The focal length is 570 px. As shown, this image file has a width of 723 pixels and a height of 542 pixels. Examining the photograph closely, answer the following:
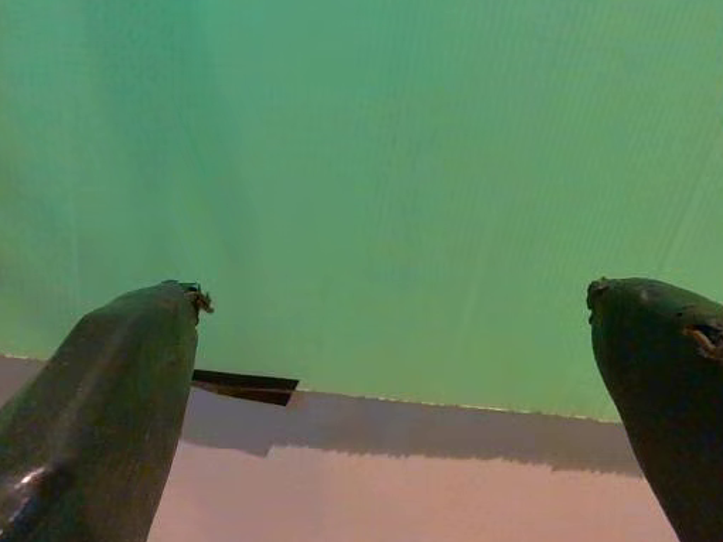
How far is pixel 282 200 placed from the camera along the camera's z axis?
22.6cm

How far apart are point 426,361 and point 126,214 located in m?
0.143

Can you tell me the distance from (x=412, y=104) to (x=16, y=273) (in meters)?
0.177

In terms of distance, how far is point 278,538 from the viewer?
0.336 m

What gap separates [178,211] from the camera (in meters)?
0.227

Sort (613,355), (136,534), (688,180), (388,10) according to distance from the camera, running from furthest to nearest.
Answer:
(688,180), (388,10), (613,355), (136,534)

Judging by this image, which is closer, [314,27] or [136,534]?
[136,534]

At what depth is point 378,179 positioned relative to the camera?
0.733ft

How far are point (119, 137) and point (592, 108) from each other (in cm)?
17.8

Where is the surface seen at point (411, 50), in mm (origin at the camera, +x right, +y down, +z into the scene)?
(18, -79, 202)

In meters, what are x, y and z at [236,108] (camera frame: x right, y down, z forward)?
(-0.046, -0.060, 0.210)

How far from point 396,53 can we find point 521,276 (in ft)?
0.347

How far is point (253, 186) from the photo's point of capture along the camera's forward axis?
0.223 meters

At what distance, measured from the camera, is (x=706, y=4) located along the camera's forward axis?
19.7 centimetres

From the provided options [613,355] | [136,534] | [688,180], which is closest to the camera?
[136,534]

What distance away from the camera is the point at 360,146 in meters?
0.218

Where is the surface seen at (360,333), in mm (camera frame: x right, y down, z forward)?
(-1, 27, 255)

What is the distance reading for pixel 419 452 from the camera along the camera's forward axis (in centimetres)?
30.6

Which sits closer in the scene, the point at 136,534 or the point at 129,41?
the point at 136,534

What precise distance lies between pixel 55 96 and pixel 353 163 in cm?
11.2

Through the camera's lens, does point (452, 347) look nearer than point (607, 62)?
No

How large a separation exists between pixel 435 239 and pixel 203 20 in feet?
0.396

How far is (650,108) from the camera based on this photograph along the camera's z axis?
0.699 feet
